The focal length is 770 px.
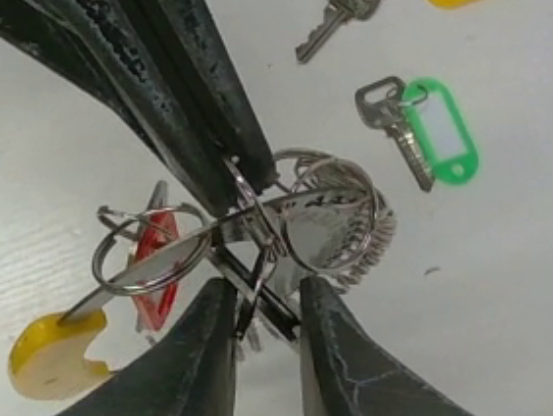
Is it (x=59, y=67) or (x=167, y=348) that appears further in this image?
(x=59, y=67)

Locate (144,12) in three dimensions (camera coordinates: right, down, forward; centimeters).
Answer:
(-1.9, -2.8, 11.1)

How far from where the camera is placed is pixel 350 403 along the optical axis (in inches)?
3.41

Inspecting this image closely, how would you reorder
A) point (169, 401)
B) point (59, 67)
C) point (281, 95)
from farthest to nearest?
point (281, 95), point (59, 67), point (169, 401)

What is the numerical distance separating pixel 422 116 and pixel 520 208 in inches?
2.20

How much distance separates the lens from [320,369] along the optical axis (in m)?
0.106

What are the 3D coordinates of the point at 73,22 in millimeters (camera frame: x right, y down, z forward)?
(-29, -26, 108)

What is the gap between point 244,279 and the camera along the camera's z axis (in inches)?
5.87

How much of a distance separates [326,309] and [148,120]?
0.041m

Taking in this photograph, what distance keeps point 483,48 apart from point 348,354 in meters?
0.264

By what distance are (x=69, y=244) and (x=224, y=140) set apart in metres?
0.192

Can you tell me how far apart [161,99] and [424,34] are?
24.4 centimetres

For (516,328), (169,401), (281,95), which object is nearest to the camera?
(169,401)

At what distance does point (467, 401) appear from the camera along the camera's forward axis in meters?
0.292

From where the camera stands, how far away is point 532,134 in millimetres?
326

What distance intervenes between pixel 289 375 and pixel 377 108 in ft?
0.385

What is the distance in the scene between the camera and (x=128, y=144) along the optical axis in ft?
1.031

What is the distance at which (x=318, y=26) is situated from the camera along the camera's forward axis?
0.334 meters

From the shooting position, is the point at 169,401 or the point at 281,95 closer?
the point at 169,401

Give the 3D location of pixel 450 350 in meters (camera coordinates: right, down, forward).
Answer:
(0.067, 0.055, 0.297)

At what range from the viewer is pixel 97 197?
0.307 m

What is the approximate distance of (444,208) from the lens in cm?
31.4
